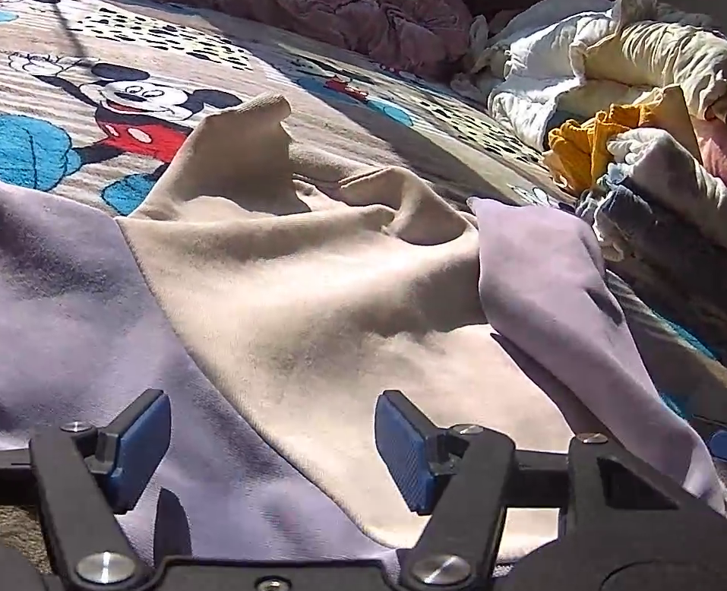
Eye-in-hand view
**Question:** Which sits closer to the camera, point (182, 388) or point (447, 415), in this frame?
**Answer:** point (182, 388)

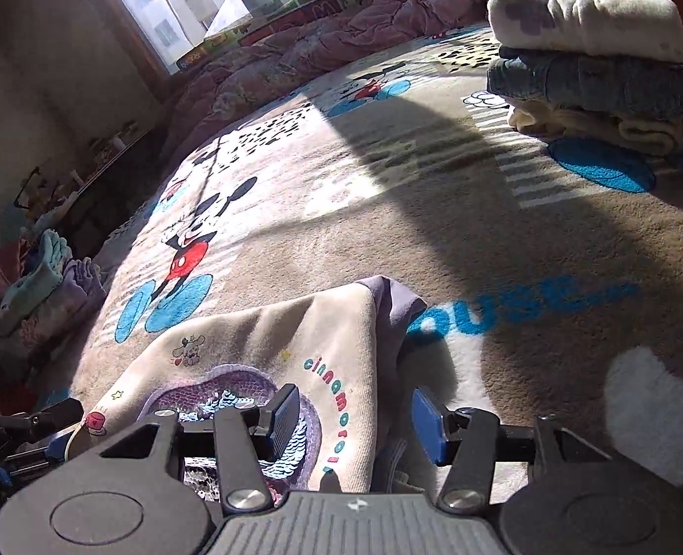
**Question:** Which sits closer to the camera, point (75, 471) or point (238, 385), in this frame?
**Answer:** point (75, 471)

